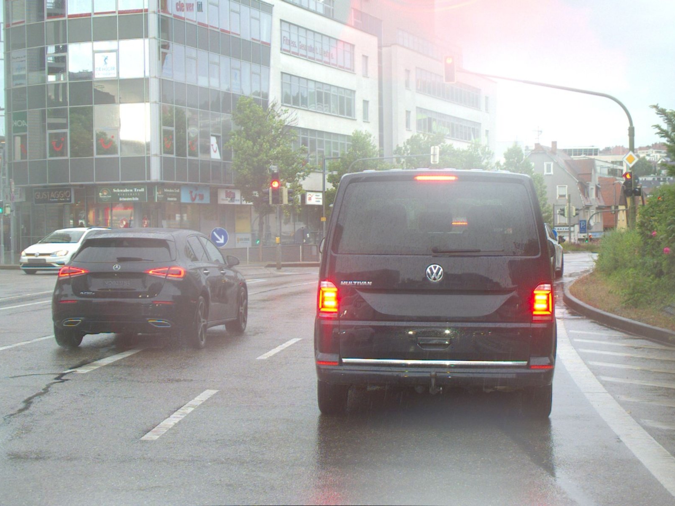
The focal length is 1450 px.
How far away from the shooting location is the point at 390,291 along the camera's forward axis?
1067 centimetres

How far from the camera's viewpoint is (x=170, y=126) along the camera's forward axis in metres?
79.2

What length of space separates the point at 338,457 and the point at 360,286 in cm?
127

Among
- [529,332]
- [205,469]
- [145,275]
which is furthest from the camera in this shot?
[145,275]

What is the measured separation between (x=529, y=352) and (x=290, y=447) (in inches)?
74.0

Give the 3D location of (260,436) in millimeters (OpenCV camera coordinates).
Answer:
(-572, 1352, 10699)

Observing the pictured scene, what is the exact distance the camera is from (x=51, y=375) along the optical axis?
47.4 ft

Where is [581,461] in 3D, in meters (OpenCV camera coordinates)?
(1.65, 1.40, 9.81)

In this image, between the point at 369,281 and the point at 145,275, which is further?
the point at 145,275

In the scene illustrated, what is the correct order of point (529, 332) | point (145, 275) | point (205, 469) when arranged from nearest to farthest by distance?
1. point (205, 469)
2. point (529, 332)
3. point (145, 275)

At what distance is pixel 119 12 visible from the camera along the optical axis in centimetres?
7969

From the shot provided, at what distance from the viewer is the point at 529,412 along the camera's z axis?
10631 mm

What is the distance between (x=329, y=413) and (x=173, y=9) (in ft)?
233

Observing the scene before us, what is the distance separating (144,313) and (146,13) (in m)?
65.0

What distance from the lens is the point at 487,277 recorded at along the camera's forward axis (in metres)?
10.6

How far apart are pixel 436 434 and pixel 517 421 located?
2.02ft

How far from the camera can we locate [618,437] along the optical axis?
1044cm

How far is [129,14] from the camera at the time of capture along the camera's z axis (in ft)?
262

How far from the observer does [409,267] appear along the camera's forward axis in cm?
1071

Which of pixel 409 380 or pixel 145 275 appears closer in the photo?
pixel 409 380

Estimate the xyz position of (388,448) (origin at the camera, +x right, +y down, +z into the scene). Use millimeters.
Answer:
(368, 1407, 10474)

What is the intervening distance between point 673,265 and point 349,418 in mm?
15396
